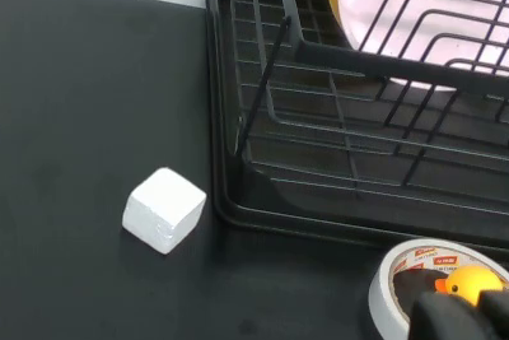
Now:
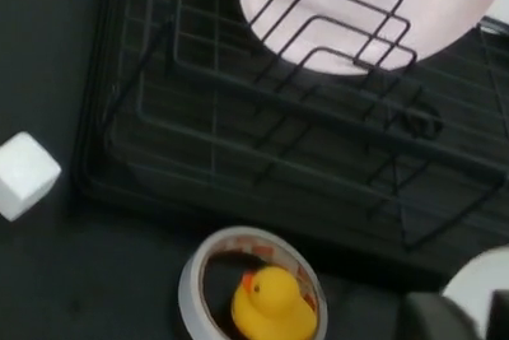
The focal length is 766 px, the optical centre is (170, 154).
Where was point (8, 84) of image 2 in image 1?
[137, 139]
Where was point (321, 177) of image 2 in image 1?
[469, 179]
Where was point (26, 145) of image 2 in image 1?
[168, 176]
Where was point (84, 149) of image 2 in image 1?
[222, 181]
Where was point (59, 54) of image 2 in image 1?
[179, 108]
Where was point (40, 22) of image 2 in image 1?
[155, 85]
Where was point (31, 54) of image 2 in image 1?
[153, 111]
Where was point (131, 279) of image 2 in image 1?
[298, 295]
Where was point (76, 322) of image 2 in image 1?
out of view
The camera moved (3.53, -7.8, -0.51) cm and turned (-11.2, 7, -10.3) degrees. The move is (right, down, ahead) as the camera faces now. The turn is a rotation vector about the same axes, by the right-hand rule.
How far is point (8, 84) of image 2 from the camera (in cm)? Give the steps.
In image 1: (137, 139)
Lens distortion: small
Without the rotation = (137, 139) rotated by (11.2, -7, 10.3) degrees = (58, -28)
Shift in y = -28 − 84 = -112 px
Pixels from centre = -28 − 154 = -182 px
Depth = (focal length × move down − pixels from centre × move ahead) / shift = (766 × (-7.8) − (-182) × (-0.51)) / (-112) = (-5974.8 − 92.82) / (-112) = -6067.62 / (-112) = 54.2 cm
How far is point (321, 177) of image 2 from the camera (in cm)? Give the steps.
In image 1: (469, 179)
Lens distortion: small
Without the rotation = (469, 179) rotated by (11.2, -7, 10.3) degrees = (372, 74)
Shift in y = 74 − 177 = -103 px
Pixels from centre = 74 − 154 = -80 px
Depth = (focal length × move down − pixels from centre × move ahead) / shift = (766 × (-7.8) − (-80) × (-0.51)) / (-103) = (-5974.8 − 40.8) / (-103) = -6015.6 / (-103) = 58.4 cm
